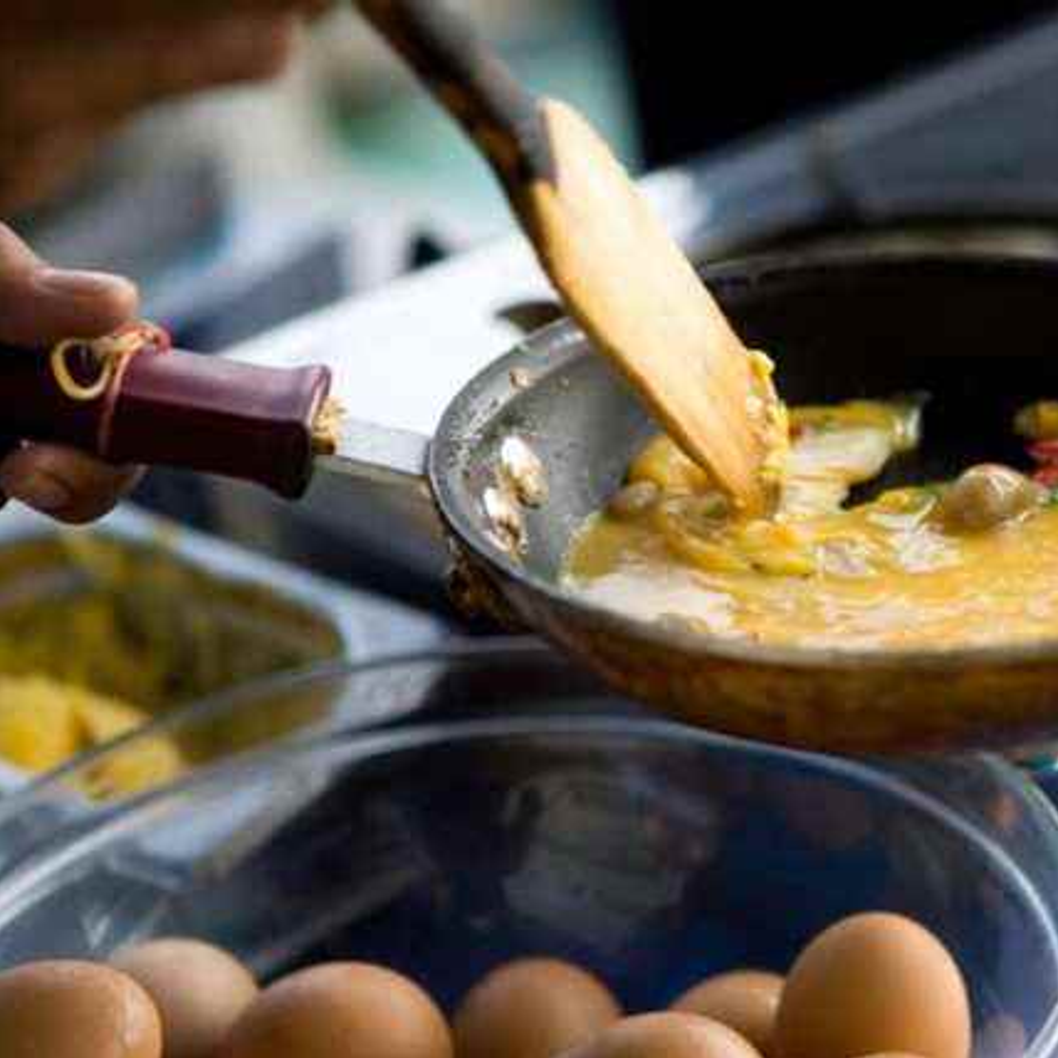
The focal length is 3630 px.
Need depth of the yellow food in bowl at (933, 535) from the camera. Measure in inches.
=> ~33.4 inches.
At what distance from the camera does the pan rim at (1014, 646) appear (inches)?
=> ~28.9 inches.
